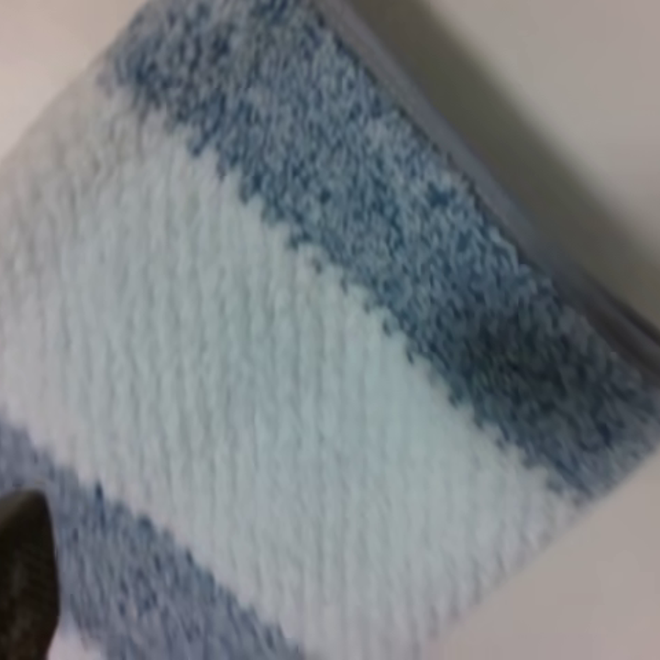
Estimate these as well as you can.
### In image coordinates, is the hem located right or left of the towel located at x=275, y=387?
Right.

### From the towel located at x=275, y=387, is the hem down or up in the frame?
Up.

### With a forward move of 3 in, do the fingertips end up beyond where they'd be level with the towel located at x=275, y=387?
Nope.

